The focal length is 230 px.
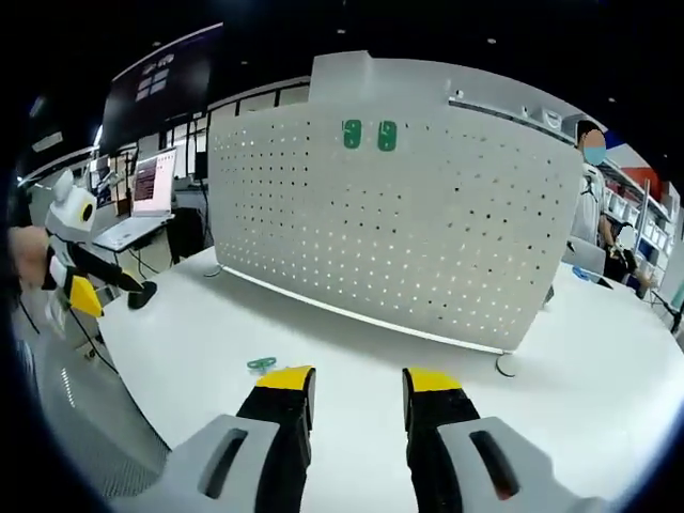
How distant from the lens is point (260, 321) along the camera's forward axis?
1.232ft

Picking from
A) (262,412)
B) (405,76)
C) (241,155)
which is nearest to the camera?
(262,412)

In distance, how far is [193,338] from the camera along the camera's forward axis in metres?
0.302

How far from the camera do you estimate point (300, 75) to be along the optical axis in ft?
8.521

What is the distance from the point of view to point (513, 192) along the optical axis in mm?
239

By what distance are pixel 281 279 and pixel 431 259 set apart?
297 mm

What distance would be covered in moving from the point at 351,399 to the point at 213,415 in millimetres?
186

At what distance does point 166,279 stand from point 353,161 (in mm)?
553

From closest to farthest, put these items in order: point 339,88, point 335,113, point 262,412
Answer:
1. point 262,412
2. point 335,113
3. point 339,88

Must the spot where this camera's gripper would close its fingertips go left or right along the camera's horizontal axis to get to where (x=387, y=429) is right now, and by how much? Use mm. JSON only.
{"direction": "right", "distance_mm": 27}

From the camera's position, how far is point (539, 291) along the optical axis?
0.267 metres

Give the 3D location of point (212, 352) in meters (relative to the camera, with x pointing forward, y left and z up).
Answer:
(0.287, 0.230, -0.144)

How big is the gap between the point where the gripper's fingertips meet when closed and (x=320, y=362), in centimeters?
21.6

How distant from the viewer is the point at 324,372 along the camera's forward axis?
0.966 ft

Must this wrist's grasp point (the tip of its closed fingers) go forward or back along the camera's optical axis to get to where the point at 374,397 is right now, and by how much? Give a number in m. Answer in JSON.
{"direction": "forward", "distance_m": 0.135}

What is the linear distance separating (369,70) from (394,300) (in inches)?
115.82

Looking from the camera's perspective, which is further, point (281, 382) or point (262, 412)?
point (281, 382)

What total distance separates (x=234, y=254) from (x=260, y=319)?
0.194 meters

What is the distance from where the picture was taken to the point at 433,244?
31.0 centimetres

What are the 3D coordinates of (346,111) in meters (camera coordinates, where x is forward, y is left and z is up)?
(0.276, 0.013, 0.219)

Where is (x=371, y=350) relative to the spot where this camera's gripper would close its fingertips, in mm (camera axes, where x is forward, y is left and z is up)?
(217, -14, -87)

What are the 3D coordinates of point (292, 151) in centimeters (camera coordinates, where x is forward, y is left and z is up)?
(33.1, 10.5, 18.3)

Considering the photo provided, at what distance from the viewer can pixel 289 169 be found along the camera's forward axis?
1.139ft

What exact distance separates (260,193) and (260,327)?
9.70 inches

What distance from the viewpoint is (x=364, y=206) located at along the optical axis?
32.6cm

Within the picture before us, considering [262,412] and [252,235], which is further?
[252,235]
